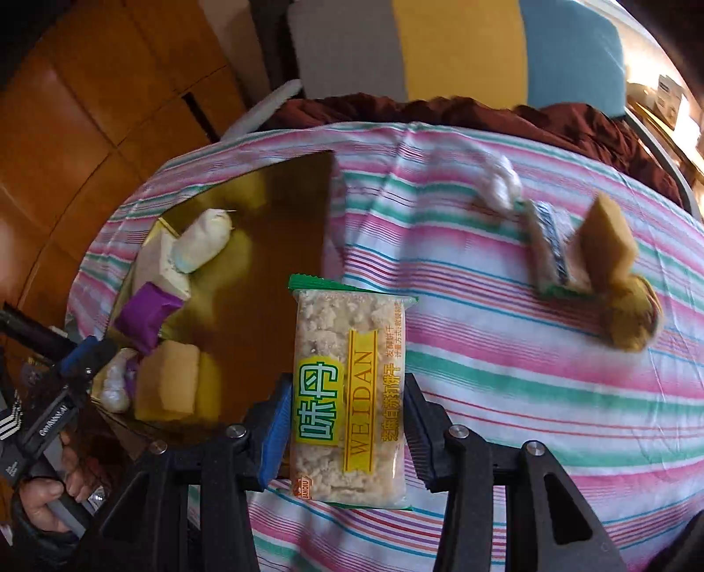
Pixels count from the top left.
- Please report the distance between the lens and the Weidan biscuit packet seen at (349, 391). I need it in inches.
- It's 4.0 in away.
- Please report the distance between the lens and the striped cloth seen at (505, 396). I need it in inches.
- It's 6.6 in away.
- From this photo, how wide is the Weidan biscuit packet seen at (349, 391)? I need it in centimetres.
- That'd be about 4.4 cm.
